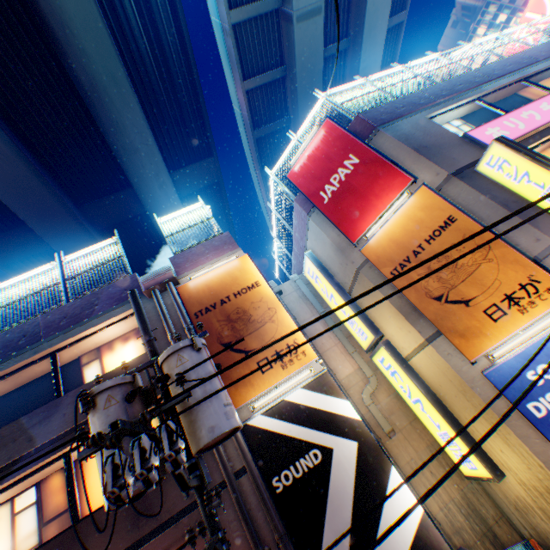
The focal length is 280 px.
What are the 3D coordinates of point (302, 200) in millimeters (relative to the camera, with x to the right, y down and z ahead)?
(1127, -2999, 11094)

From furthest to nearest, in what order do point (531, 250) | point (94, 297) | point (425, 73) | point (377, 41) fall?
point (377, 41) → point (425, 73) → point (94, 297) → point (531, 250)

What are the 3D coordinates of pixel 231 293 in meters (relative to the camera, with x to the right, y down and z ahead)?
(-1.40, 0.59, 8.85)

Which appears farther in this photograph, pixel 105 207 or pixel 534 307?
pixel 105 207

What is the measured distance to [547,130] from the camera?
8883 millimetres

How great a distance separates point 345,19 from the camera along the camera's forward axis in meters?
18.8

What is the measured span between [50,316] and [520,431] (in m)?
13.5

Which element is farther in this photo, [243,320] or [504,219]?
[243,320]

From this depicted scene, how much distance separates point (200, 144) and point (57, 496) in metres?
21.4

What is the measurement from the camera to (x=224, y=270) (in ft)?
30.7

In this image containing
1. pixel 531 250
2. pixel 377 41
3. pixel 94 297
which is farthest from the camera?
pixel 377 41

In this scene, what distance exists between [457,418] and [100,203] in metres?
23.7

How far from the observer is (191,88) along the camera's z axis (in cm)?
1838

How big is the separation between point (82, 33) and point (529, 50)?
20422 mm

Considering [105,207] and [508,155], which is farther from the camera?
[105,207]

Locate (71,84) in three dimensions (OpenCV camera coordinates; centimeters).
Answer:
(-1113, -1043, 1506)

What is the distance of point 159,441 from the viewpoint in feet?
12.1

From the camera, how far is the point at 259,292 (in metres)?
8.83

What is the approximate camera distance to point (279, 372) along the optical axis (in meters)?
7.43

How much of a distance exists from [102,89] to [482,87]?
1785 centimetres

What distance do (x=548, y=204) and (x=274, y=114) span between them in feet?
63.5

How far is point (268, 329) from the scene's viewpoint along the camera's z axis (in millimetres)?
8117

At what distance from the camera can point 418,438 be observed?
9.63 metres
